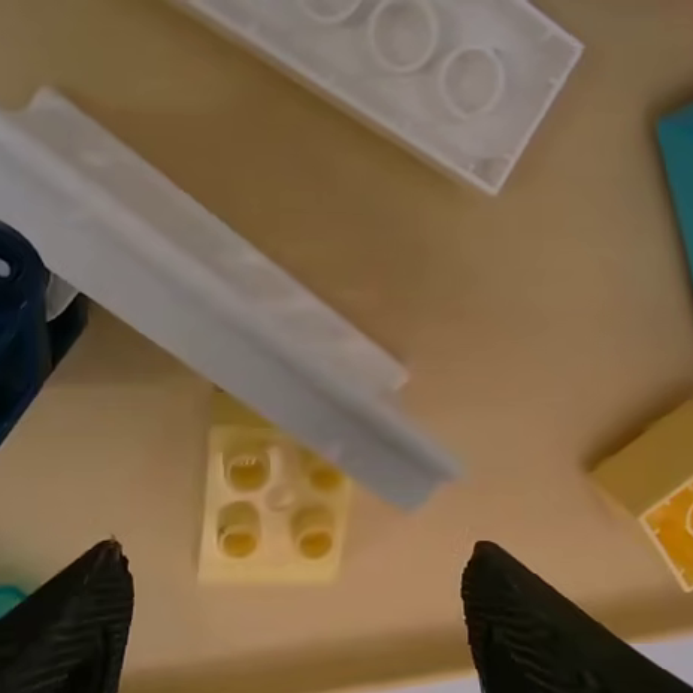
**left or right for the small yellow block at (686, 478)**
Looks like right.

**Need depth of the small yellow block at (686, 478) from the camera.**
It's 13.9cm away.

